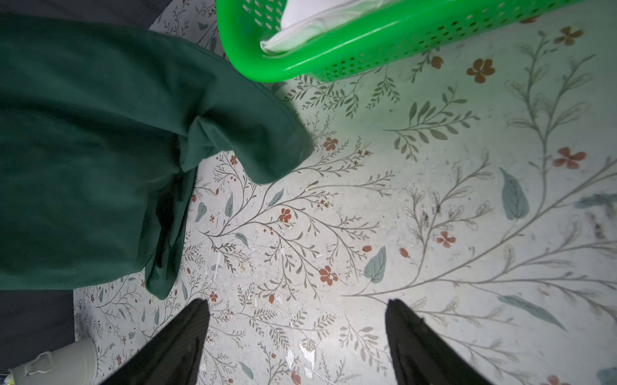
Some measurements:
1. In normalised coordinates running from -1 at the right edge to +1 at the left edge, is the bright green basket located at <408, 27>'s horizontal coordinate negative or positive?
Negative
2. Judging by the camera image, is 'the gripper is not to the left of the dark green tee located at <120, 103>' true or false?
True
